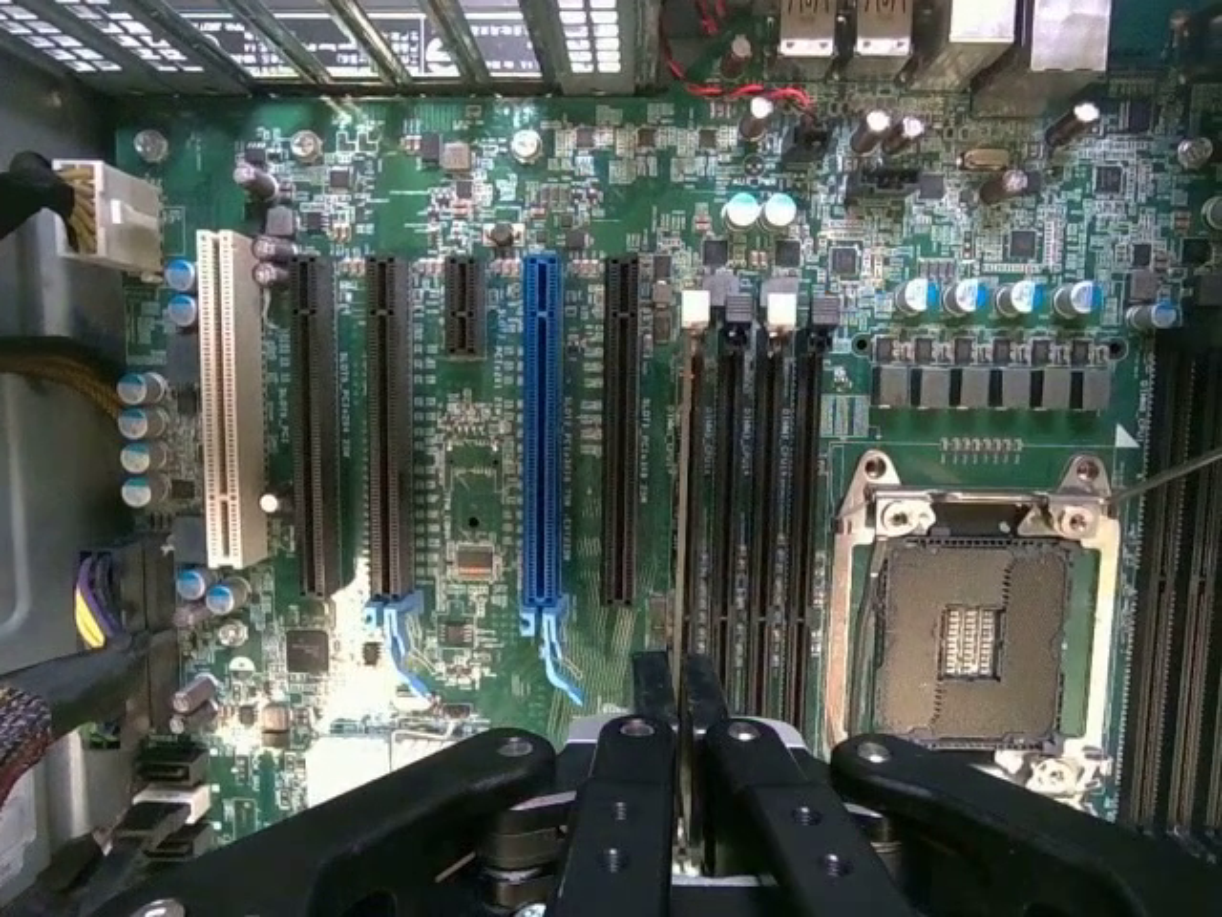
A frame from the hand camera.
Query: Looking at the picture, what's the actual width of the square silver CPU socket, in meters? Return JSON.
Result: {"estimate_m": 0.075}
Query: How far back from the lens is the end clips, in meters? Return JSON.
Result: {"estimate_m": 0.180}
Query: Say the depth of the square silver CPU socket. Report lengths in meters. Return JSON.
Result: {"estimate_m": 0.202}
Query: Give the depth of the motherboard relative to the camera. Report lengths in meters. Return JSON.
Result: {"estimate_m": 0.202}
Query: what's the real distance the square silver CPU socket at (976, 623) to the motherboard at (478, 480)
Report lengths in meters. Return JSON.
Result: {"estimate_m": 0.140}
